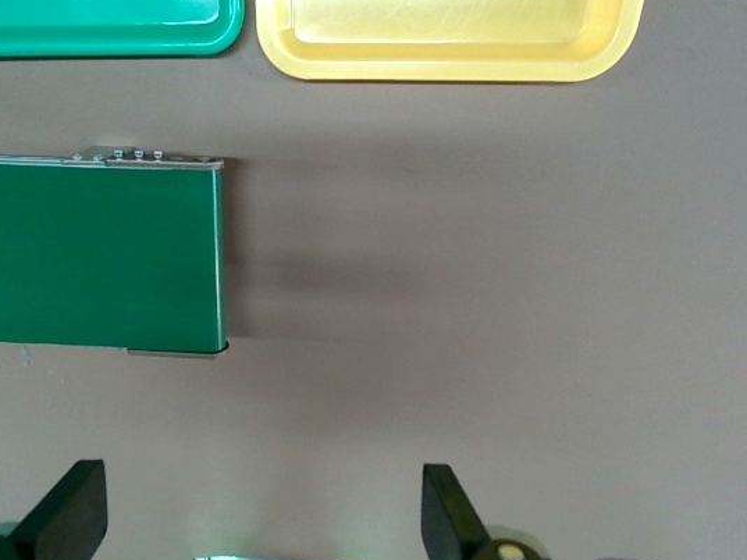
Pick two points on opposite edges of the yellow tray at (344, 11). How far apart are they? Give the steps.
Physical size ≈ 26.7 cm
Opposite edges: (256, 13), (640, 13)
Size in pixels = 640 − 256 = 384 px
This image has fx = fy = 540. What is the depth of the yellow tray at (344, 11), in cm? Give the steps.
Depth = focal length × physical size ÷ size in pixels = 540 × 26.7 ÷ 384 = 37.5 cm
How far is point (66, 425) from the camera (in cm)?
56.8
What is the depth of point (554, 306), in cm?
48.5
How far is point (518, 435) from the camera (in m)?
0.54
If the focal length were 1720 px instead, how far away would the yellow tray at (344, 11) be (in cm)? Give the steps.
Depth = focal length × physical size ÷ size in pixels = 1720 × 26.7 ÷ 384 = 119.6 cm
